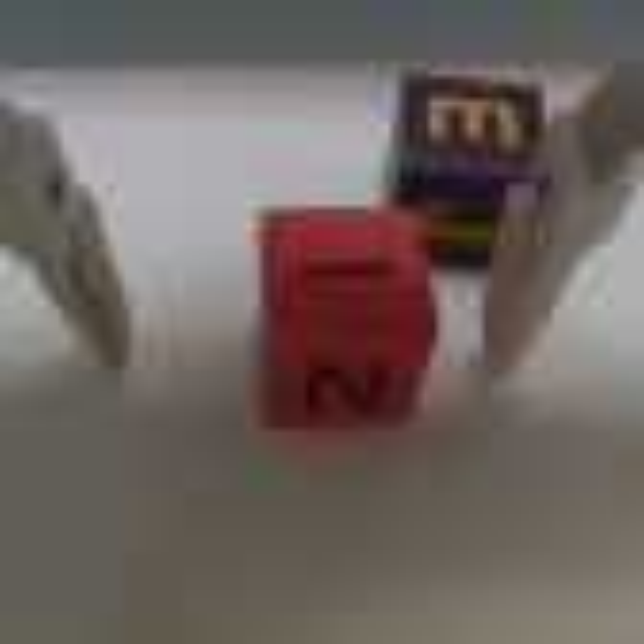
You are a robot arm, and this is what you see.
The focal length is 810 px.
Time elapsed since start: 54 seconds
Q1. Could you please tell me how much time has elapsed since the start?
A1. 54 seconds

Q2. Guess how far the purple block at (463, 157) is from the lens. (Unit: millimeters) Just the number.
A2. 190

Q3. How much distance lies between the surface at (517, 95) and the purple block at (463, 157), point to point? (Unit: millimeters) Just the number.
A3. 27

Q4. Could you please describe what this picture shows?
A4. A red block with black markings sits between two gripper fingers on a pale surface, with a dark purple block with yellow markings behind it.

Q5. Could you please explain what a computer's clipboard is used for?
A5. It temporarily holds copied or cut data so that it can be pasted elsewhere.

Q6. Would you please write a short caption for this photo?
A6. Two lettered blocks on a pale surface, seen between gripper fingers.

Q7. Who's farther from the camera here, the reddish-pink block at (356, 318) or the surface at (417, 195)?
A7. surface at (417, 195)

